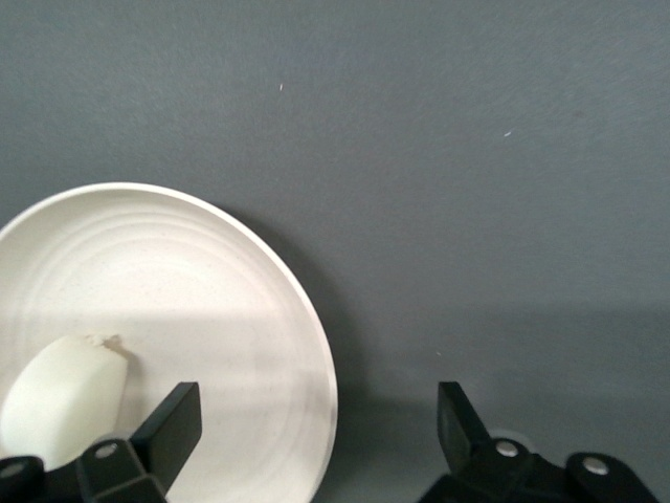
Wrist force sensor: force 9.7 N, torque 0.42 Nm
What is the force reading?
The force reading is 9.7 N.
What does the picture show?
It shows a black gripper above a grey surface, with a pale object on an off-white plate at the left.
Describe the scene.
A round, off-white plate sits at the left on a plain grey surface, partly cut off by the edge of the photo. A pale, rounded object with a flat end rests on it. Two black gripper fingers reach in from the bottom, one of them over the plate.
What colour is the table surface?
The surface is dark grey.
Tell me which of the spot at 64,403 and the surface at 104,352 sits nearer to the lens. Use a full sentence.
The spot at 64,403 and the surface at 104,352 differ in depth, and the closer of them is the spot at 64,403.
